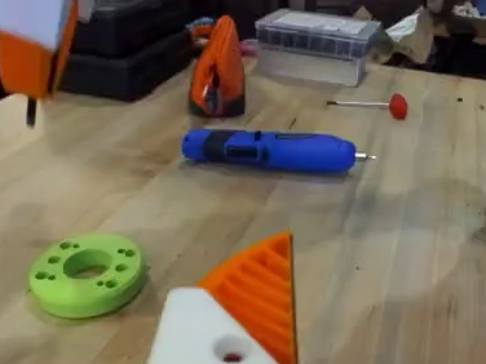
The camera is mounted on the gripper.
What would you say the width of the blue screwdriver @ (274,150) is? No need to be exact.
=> 4 centimeters.
